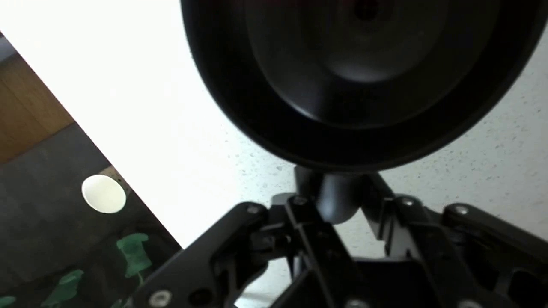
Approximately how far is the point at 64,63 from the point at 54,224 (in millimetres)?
712

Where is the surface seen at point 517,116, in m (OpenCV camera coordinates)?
(0.239, -0.038, 0.311)

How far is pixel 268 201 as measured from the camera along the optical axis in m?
0.34

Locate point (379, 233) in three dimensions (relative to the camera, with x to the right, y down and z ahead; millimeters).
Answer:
(46, 35, 140)

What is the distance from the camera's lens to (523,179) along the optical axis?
0.34 metres

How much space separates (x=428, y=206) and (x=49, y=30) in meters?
0.41

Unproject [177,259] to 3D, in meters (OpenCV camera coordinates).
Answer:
(-0.030, 0.031, 0.094)

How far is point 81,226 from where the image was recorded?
817 mm

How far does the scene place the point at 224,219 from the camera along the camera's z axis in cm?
11.4

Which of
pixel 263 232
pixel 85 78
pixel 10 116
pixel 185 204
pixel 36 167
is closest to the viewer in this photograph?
pixel 263 232

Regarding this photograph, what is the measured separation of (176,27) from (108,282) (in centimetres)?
69.4

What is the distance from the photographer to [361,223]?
1.179ft

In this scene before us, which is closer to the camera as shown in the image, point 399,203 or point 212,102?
point 399,203

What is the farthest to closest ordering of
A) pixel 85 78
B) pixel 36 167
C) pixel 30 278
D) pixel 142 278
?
pixel 30 278 > pixel 36 167 > pixel 142 278 > pixel 85 78

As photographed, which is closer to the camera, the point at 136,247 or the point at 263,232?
the point at 263,232

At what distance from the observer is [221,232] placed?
0.347 ft

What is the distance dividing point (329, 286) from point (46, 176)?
0.89m

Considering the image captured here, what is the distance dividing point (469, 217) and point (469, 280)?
0.148ft

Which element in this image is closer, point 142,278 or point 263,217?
point 263,217

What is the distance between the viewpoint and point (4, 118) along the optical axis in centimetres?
126.1

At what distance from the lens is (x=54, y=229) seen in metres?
0.82

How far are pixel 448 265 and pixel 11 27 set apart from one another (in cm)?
35.8

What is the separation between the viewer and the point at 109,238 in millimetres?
805
